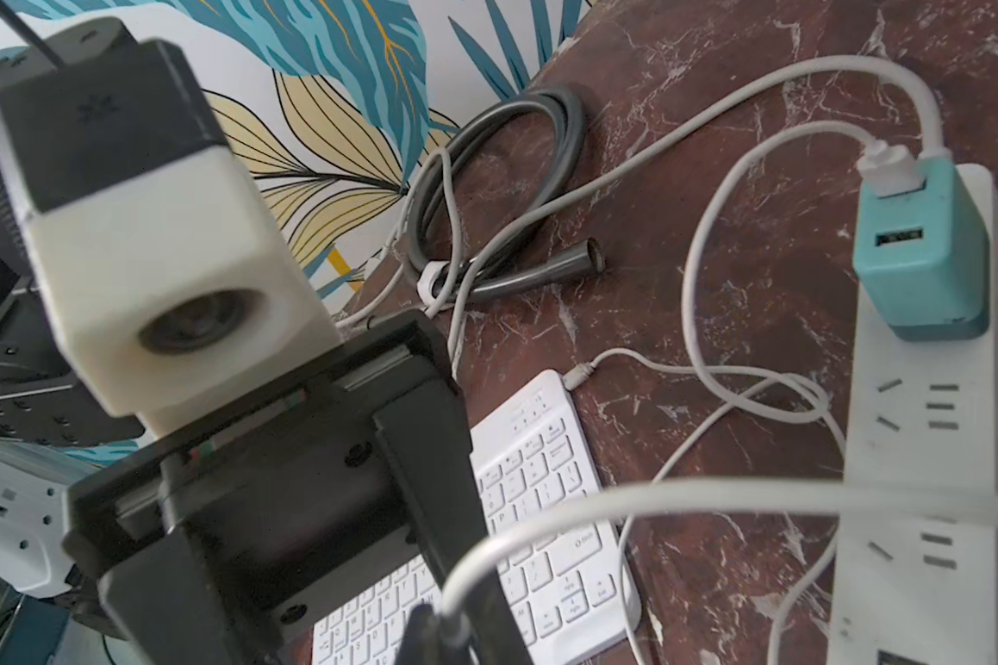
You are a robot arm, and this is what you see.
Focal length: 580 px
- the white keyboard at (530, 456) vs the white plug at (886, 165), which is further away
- The white keyboard
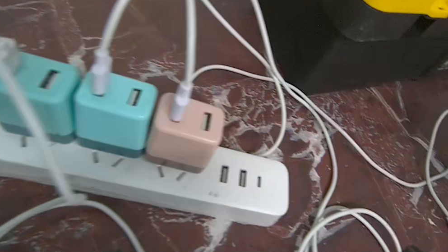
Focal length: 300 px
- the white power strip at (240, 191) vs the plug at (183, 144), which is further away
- The white power strip
